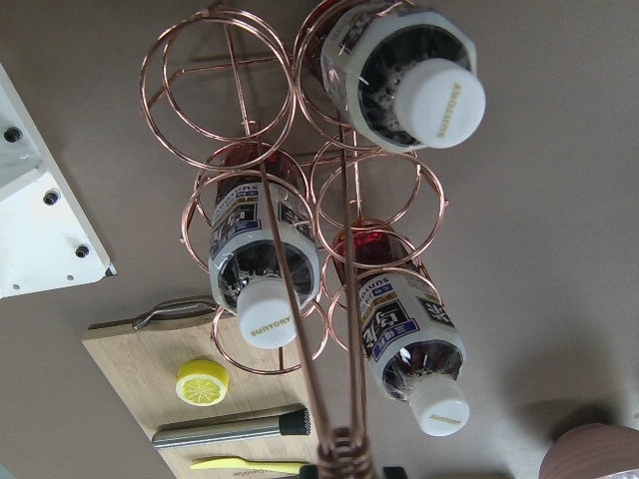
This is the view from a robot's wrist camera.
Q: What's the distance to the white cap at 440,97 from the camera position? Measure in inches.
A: About 7 in.
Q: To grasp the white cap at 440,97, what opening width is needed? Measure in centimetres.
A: Around 4 cm, I'd say.
